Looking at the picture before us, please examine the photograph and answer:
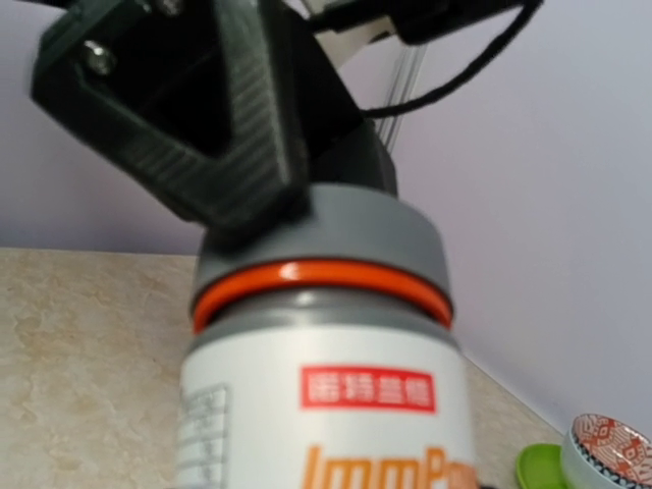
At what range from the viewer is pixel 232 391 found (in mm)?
70

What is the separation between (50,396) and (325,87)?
40.7 cm

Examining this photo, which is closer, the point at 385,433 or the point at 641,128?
the point at 385,433

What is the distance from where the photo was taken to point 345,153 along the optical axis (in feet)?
0.53

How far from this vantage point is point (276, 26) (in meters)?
0.10

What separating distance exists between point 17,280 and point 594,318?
0.73 m

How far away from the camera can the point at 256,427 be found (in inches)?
2.60

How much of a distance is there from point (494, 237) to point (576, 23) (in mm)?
337

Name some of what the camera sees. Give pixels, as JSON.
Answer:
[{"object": "orange ring", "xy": [322, 274]}]

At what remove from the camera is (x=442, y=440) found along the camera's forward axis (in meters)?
0.07

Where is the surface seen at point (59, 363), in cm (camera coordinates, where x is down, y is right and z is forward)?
(11.5, -25.4, 46.7)

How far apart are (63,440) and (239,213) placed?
0.40 m

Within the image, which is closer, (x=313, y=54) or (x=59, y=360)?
(x=313, y=54)

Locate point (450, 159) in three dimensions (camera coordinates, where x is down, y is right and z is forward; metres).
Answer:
(-0.142, 0.216, 0.845)

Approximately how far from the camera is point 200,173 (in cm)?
8.7

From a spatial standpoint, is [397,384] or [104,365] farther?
[104,365]

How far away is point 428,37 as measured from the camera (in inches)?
6.14

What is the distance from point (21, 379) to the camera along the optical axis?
1.405 feet
